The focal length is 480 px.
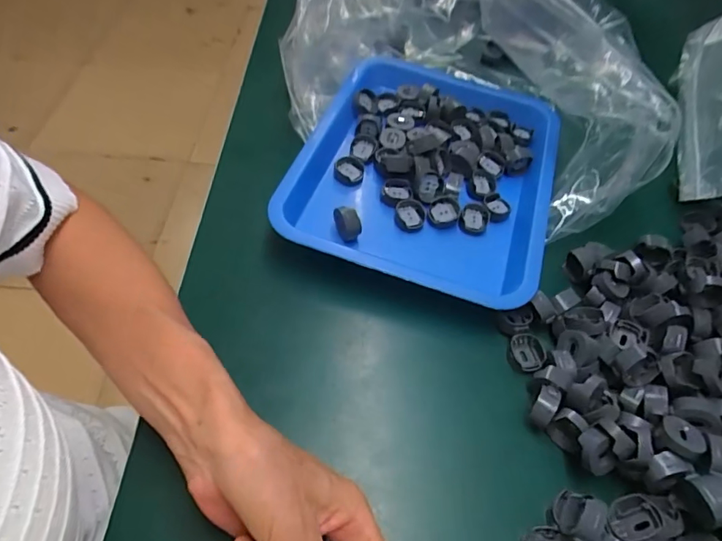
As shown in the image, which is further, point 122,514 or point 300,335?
point 300,335

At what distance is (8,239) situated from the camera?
0.930 ft

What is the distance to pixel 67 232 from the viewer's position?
0.316 metres

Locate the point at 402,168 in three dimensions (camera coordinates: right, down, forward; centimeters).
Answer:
(3.8, -9.4, 43.8)

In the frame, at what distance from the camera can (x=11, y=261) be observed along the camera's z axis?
0.300m

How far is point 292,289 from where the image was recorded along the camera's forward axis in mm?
389

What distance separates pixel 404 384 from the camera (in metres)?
0.353

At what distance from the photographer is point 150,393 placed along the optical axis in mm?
272

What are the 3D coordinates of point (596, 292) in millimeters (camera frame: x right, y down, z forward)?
(190, 17, 383)

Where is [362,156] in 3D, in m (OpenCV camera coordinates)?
(0.001, -0.110, 0.462)

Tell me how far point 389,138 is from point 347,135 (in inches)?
1.64

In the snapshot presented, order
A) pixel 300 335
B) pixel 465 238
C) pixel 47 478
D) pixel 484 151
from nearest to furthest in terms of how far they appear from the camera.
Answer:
pixel 47 478
pixel 300 335
pixel 465 238
pixel 484 151

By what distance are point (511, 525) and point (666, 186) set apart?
373mm

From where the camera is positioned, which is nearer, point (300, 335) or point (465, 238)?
point (300, 335)

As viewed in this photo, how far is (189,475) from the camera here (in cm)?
25.1

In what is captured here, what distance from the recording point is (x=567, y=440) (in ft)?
1.075

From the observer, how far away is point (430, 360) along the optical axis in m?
0.363

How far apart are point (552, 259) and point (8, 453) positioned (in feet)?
1.308

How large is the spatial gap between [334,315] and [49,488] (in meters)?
0.212

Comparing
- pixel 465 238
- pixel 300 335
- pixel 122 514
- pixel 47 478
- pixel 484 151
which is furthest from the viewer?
pixel 484 151

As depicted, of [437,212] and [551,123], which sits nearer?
[437,212]

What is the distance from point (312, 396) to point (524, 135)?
1.154 feet

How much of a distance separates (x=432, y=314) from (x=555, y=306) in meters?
0.096
